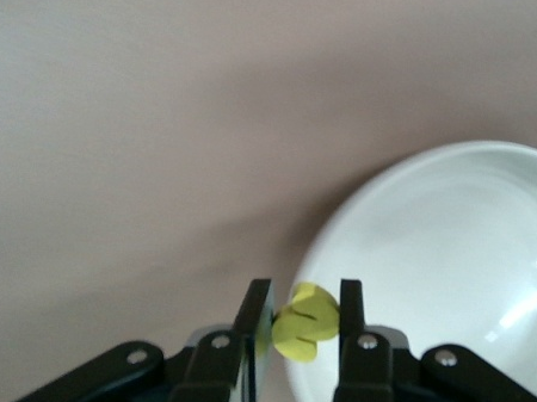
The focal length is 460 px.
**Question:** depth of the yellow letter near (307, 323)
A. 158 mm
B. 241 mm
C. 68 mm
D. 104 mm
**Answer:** A. 158 mm

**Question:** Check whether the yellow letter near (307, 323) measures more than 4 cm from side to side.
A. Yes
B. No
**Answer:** B. No

